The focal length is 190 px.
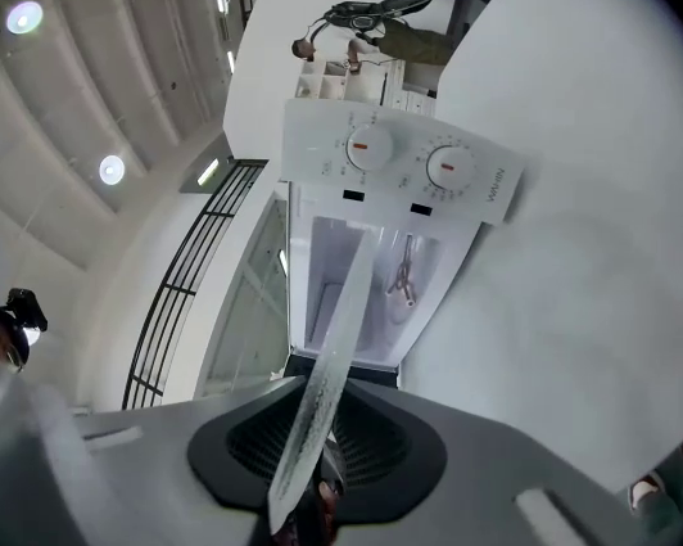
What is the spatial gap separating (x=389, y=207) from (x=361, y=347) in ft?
0.988

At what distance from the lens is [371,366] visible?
1.258 ft

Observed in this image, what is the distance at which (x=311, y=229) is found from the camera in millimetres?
236

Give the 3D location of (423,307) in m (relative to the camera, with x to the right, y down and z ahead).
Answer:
(0.126, 0.052, 0.286)

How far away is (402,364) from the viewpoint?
39.0 centimetres

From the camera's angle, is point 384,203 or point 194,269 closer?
point 384,203

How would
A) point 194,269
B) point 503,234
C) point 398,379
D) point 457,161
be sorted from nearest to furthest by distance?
point 457,161, point 503,234, point 398,379, point 194,269

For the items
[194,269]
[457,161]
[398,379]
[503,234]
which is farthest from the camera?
[194,269]

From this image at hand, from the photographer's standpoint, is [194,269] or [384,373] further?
[194,269]

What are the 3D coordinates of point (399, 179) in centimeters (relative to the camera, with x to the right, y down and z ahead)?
(5.3, -8.5, 16.7)

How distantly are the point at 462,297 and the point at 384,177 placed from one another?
19.8 centimetres

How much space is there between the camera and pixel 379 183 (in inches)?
6.75

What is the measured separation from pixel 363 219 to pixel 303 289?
137 millimetres

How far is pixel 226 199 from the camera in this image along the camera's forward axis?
2.791 meters

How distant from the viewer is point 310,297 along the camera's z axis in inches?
12.04

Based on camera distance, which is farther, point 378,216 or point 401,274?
point 401,274

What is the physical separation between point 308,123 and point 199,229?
10.596ft

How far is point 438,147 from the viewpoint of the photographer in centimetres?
14.7

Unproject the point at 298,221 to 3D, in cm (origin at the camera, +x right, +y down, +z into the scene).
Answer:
(-5.2, -6.3, 23.0)

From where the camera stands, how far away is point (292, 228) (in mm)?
235

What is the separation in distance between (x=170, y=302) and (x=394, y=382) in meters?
2.948

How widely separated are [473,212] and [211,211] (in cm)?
344.0

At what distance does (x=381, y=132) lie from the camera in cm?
13.8
